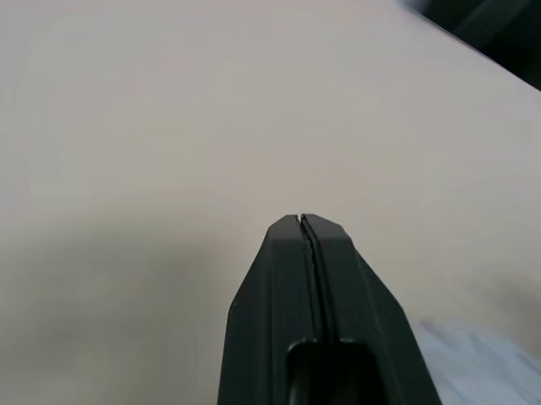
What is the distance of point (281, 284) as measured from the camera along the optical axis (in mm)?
66

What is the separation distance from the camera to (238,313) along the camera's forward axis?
6.5 cm

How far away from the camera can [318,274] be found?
68 millimetres

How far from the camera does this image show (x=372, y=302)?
6.5 centimetres

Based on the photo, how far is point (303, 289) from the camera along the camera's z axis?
65 millimetres

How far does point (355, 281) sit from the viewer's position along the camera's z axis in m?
0.067

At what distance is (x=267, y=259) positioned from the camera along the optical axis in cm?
7.1
